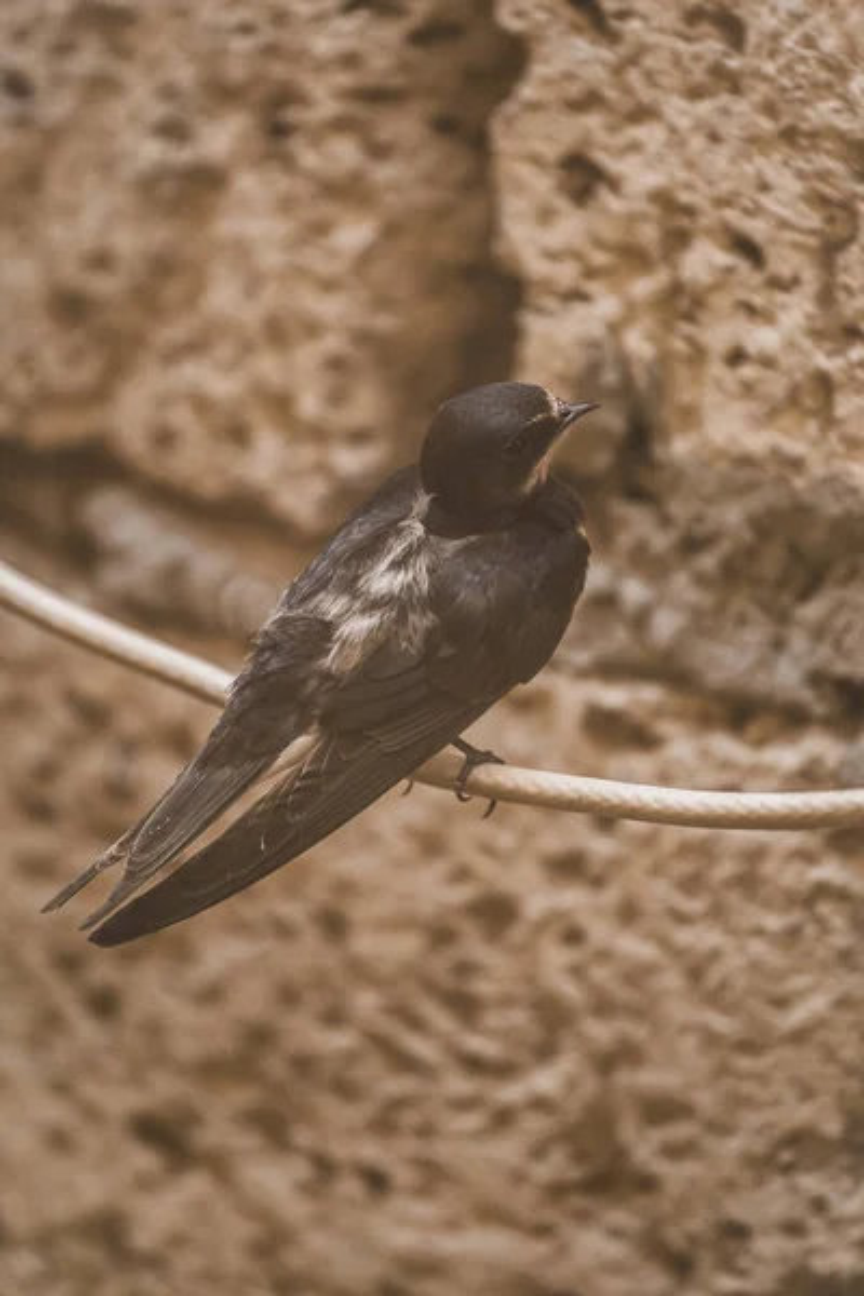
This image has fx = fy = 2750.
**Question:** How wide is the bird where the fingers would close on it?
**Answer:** Approx. 5.3 cm.

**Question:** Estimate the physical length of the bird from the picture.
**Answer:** Approx. 14.2 cm.

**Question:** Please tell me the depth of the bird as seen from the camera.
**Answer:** Approx. 54.1 cm.

